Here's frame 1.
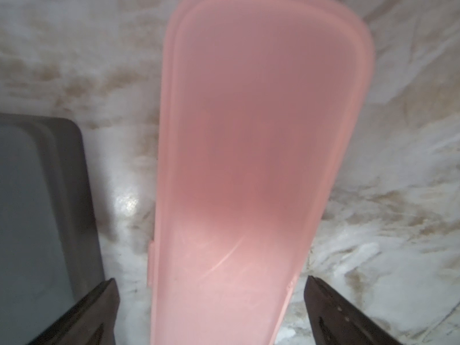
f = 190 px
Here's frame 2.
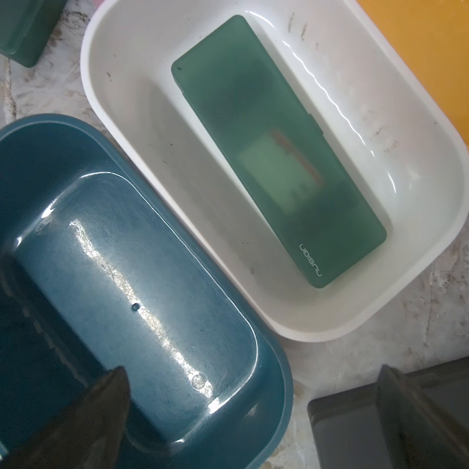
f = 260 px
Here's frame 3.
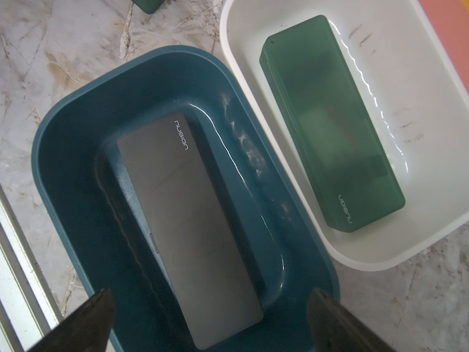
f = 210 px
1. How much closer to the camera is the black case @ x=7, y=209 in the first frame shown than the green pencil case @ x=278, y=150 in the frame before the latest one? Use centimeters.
13.3
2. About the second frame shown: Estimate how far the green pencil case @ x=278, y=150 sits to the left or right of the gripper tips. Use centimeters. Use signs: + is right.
1.7
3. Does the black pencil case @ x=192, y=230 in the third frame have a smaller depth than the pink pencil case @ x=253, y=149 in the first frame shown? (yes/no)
No
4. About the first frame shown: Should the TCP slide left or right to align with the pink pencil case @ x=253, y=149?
right
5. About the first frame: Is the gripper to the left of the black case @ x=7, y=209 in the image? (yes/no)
No
